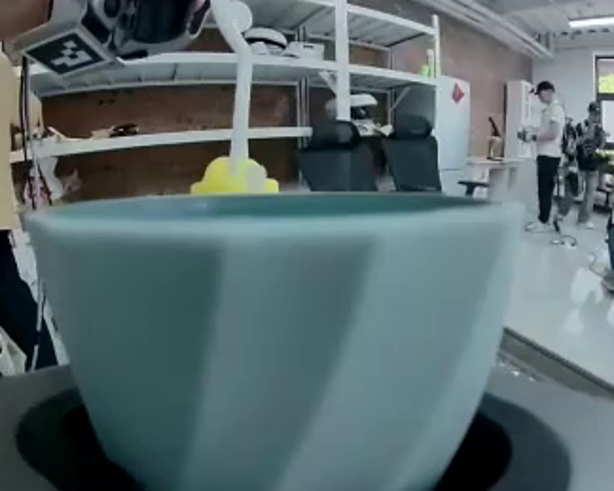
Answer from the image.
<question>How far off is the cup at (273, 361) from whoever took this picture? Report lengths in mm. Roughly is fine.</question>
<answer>71 millimeters</answer>
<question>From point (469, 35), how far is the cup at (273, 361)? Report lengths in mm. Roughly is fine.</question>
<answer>4477 millimeters</answer>
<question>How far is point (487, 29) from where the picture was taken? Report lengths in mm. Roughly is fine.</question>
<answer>2887 millimeters</answer>
